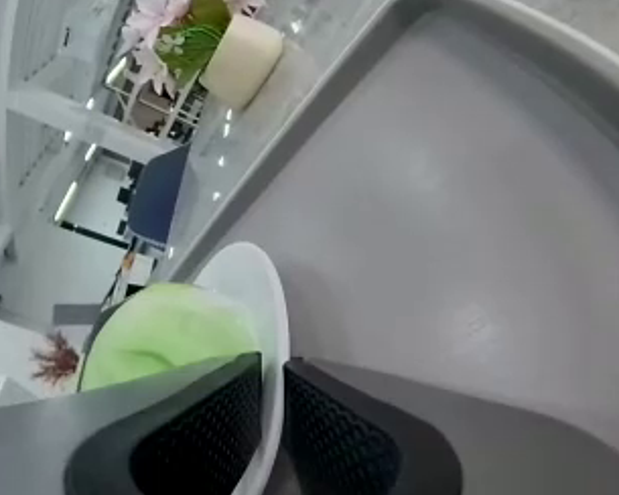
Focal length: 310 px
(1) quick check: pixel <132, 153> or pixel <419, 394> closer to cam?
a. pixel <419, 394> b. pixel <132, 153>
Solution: a.
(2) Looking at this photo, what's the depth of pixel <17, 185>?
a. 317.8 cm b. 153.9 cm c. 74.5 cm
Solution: a.
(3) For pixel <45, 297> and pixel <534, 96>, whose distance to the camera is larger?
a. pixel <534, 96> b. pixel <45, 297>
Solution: b.
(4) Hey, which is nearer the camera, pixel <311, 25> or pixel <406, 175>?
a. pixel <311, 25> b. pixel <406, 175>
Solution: b.
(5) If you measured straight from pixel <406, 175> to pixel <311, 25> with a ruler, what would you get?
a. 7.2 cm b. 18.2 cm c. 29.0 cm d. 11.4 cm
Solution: c.
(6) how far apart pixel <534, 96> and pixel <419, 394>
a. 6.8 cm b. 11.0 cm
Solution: b.
